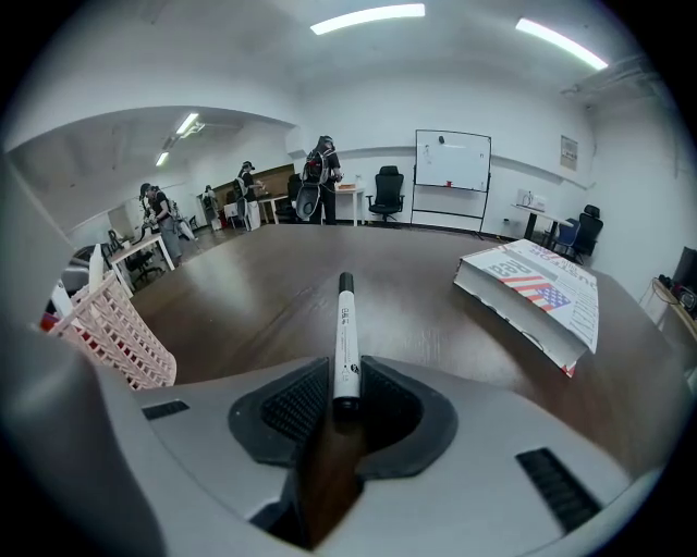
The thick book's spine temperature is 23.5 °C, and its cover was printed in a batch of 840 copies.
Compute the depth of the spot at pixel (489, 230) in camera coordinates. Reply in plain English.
7.9 ft.
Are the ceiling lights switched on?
Yes, they are on
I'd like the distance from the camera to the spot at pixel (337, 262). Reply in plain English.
The spot at pixel (337, 262) sits about 0.8 ft away.
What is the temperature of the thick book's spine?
The spine of the thick book is at 23.5 °C.
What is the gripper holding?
A marker with a black cap
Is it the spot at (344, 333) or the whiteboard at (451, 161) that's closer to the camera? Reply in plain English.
It's the spot at (344, 333).
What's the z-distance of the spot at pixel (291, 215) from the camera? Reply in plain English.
The depth is 10.5 ft.
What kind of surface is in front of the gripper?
A dark brown tabletop
